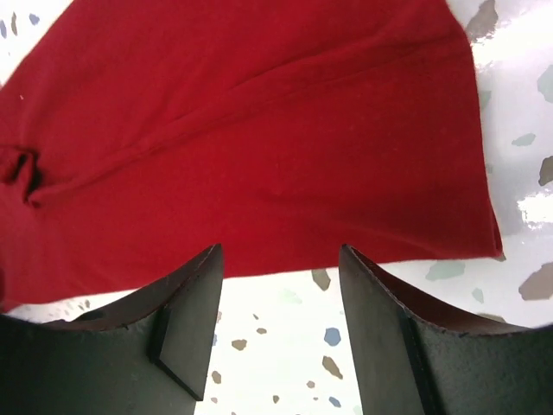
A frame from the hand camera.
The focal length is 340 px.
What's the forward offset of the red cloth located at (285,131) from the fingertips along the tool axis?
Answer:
Approx. 83 mm.
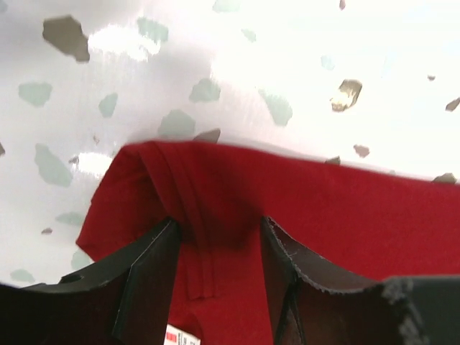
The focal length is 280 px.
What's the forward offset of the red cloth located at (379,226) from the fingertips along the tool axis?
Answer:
Approx. 8 mm.
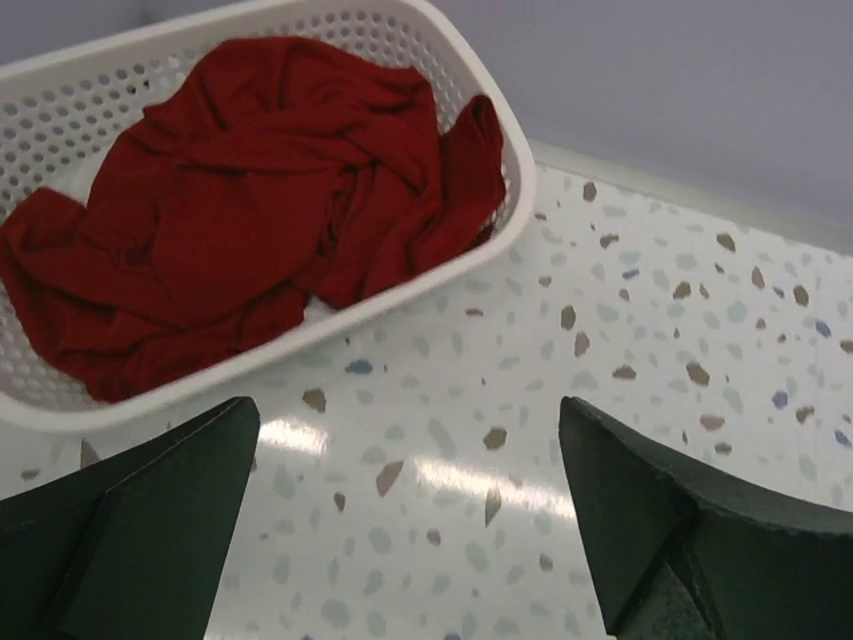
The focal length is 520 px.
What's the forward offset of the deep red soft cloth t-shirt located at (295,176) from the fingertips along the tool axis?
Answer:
Approx. 221 mm.
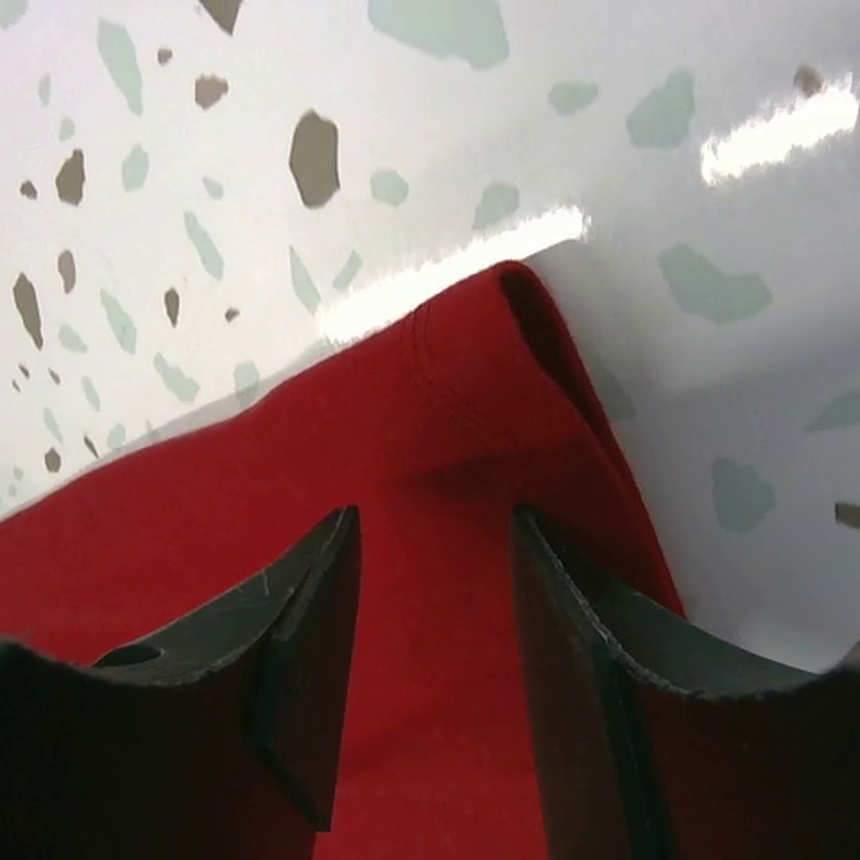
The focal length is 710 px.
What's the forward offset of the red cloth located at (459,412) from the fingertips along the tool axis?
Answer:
Approx. 14 mm.
